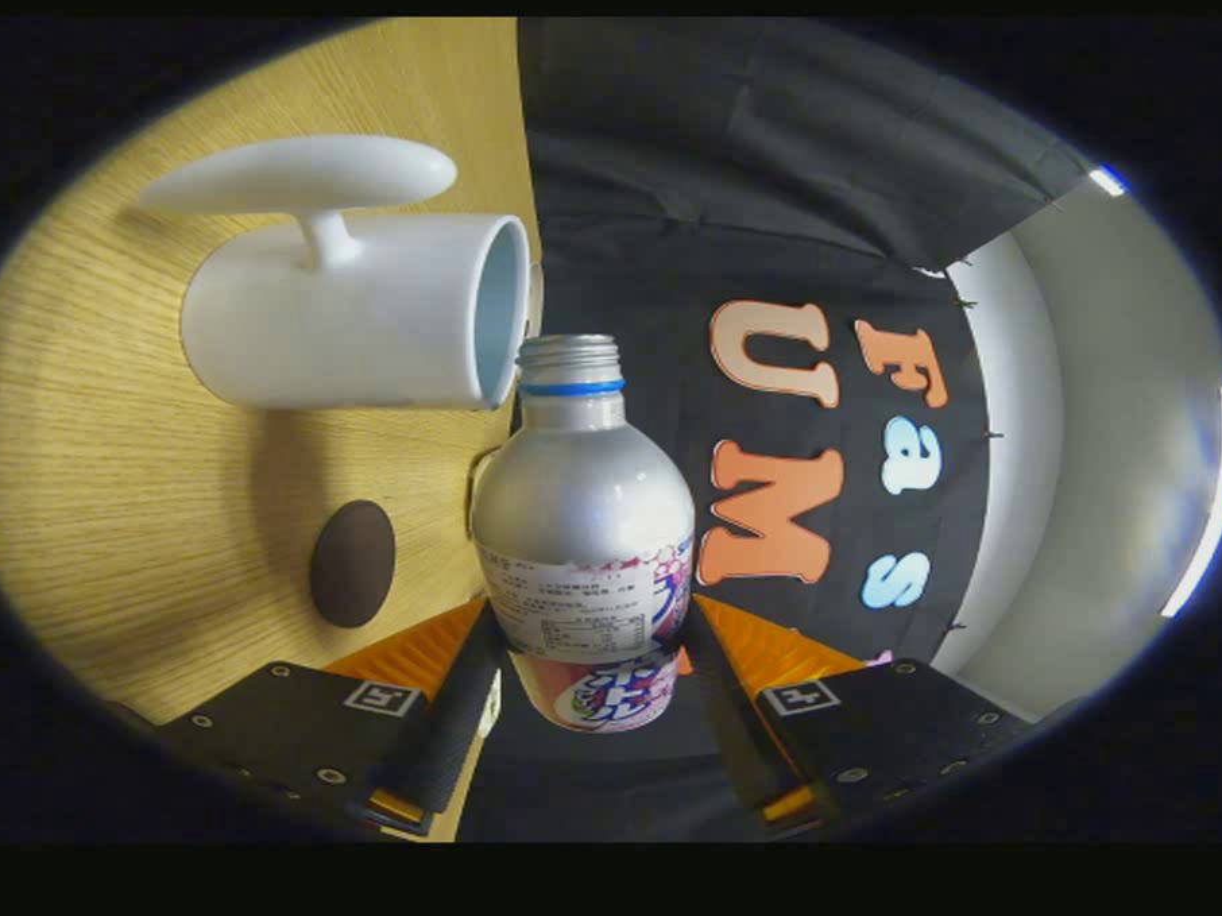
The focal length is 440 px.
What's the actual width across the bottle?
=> 59 millimeters.
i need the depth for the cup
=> 88 millimeters.
